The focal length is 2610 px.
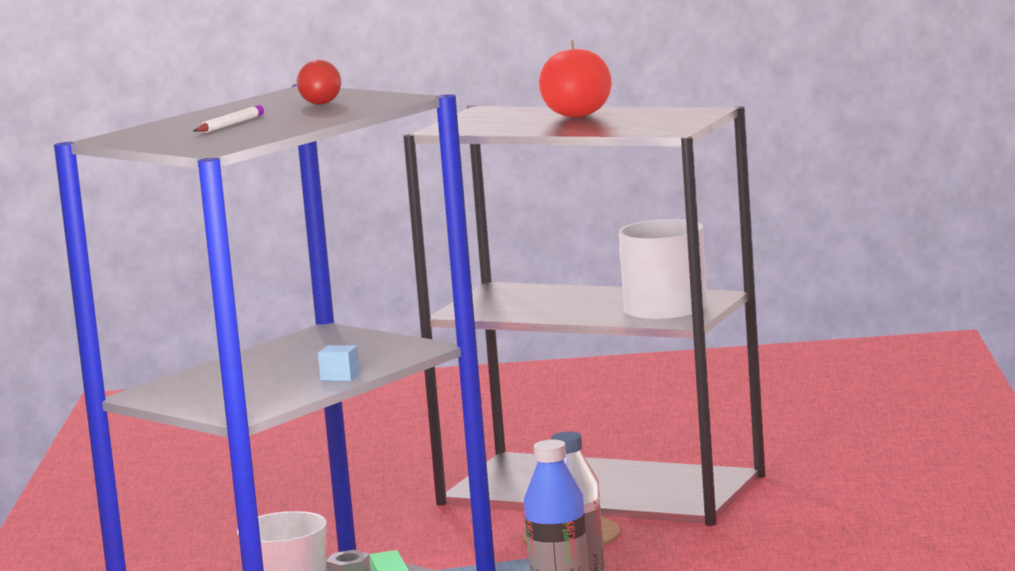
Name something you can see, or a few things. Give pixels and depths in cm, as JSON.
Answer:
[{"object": "pen", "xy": [230, 119], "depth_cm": 241.5}, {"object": "bottle", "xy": [554, 513], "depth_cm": 247.1}]

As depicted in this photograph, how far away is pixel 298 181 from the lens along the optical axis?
528.3 cm

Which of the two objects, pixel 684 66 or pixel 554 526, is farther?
pixel 684 66

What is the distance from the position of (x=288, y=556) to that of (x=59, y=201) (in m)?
2.804

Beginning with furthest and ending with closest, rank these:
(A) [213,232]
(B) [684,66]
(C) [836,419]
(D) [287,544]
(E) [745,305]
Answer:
1. (B) [684,66]
2. (C) [836,419]
3. (E) [745,305]
4. (D) [287,544]
5. (A) [213,232]

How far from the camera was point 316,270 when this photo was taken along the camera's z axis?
2648 mm

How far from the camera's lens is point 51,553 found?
2.818 meters

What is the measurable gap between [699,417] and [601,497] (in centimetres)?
17.8

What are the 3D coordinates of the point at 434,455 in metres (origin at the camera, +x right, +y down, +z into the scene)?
(-0.079, 0.186, 2.859)

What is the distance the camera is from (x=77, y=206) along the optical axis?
7.880ft

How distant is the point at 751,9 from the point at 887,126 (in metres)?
0.411

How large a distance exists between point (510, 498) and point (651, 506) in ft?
0.534

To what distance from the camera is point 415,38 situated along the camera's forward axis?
17.333ft

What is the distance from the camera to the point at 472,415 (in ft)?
8.363

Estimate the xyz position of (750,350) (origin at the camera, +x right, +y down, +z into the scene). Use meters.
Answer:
(0.265, 0.070, 2.843)

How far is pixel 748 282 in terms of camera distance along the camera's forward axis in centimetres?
282.4

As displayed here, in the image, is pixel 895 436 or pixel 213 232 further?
pixel 895 436

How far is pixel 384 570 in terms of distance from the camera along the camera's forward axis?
2561mm
